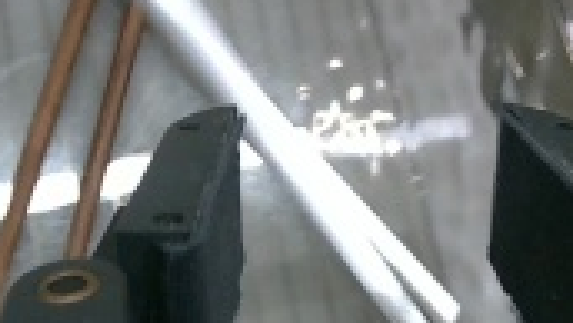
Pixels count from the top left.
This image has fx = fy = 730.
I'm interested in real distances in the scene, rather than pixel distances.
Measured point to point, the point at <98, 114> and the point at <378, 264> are 87 mm apart.
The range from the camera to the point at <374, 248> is 208 mm.
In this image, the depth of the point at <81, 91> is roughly 190 mm.
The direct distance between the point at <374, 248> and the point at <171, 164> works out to 127 mm.
